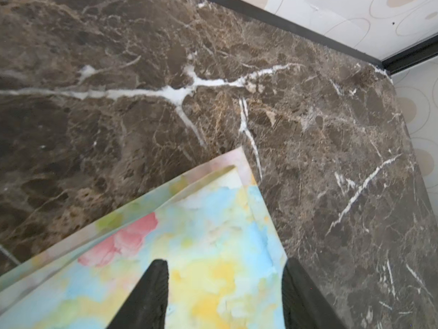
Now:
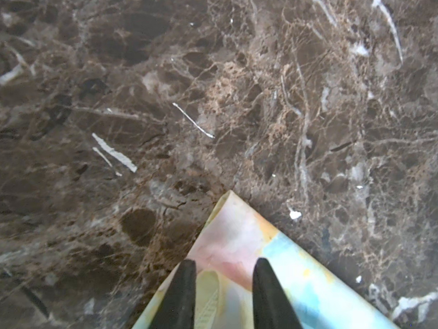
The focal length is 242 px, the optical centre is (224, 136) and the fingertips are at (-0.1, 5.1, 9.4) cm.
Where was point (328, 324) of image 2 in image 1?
out of view
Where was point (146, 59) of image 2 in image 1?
out of view
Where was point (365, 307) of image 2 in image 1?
out of view
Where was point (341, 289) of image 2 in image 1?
out of view
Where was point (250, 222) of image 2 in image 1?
out of view
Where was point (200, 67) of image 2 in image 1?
[45, 196]
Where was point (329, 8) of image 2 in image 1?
[201, 132]
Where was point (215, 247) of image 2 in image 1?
out of view
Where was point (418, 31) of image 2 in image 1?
[275, 152]
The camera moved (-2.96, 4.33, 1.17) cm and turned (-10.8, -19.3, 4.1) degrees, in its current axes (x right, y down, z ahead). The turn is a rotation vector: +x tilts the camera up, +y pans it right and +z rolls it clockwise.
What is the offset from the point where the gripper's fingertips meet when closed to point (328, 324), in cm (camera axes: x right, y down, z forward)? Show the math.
In image 1: out of view, so can't triangulate
Estimated depth ≈ 12.6 cm
Right of the camera ≈ 5.5 cm
Down from the camera ≈ 9.1 cm
From the fingertips = (right, down, depth) - fingertips = (5.5, 9.1, 12.6) - (-0.1, 5.1, 9.4) = (5.6, 4.0, 3.2) cm
Between the fingers? no
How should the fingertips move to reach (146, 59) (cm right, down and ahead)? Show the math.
In image 1: out of view, so can't triangulate
Estimated depth ≈ 12.8 cm
Right of the camera ≈ -4.1 cm
Down from the camera ≈ -3.8 cm
From the fingertips = (right, down, depth) - fingertips = (-4.1, -3.8, 12.8) - (-0.1, 5.1, 9.4) = (-4.0, -8.9, 3.4) cm
Between the fingers? no
